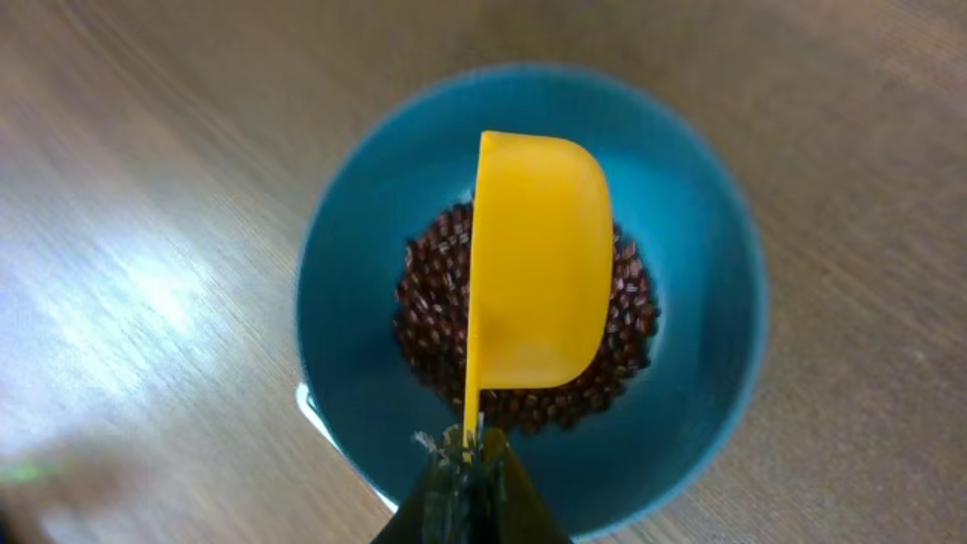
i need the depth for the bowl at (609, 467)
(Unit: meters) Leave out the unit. 0.189
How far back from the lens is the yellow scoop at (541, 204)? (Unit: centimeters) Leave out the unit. 10.5
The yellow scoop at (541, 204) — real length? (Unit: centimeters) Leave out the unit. 5.7
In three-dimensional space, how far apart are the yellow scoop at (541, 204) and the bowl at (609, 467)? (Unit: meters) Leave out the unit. 0.129
